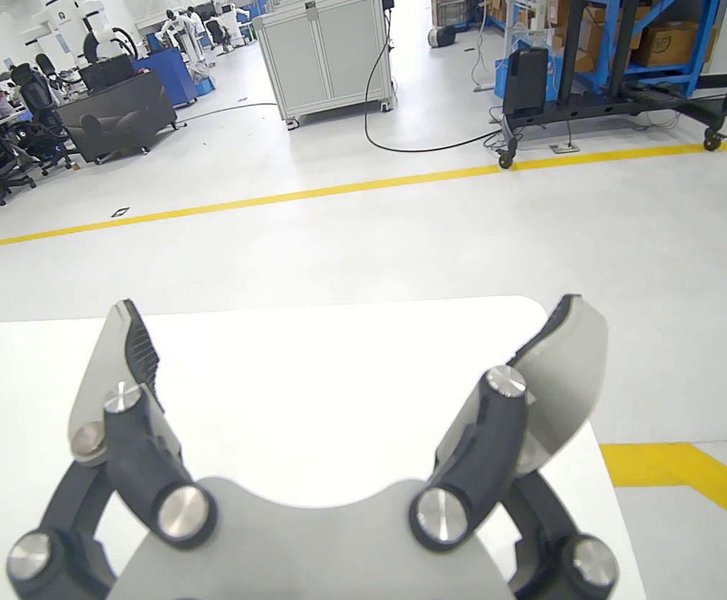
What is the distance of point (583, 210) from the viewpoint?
4.864ft

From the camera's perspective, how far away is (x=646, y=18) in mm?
1829

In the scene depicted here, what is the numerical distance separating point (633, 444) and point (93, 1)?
328.7 cm

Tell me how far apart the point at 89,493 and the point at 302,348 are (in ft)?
1.23

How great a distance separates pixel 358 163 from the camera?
84.67 inches

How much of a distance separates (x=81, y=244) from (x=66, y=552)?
2.67 metres

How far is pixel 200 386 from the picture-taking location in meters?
0.42

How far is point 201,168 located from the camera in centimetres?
250.0

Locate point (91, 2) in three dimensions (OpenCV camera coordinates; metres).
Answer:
(-1.668, -1.836, 1.717)

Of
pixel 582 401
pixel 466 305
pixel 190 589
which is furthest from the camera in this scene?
pixel 466 305

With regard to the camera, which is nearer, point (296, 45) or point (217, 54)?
point (296, 45)

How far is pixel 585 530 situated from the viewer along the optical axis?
0.28 m

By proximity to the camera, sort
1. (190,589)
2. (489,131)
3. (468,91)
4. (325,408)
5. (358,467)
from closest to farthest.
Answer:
(190,589) → (358,467) → (325,408) → (489,131) → (468,91)

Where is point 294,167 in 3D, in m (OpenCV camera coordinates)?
(-0.488, -0.913, 2.267)

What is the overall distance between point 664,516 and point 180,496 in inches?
40.86

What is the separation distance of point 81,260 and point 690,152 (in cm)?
336.2

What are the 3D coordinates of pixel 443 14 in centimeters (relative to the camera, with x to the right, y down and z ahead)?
(103.6, -365.3, 411.7)

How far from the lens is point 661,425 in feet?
2.88

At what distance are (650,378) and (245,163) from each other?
254.9 centimetres

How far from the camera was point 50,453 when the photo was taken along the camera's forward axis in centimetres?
38.8

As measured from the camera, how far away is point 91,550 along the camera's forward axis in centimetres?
6.5

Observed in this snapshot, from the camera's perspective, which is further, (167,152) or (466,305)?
(167,152)

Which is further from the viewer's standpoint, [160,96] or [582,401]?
[160,96]
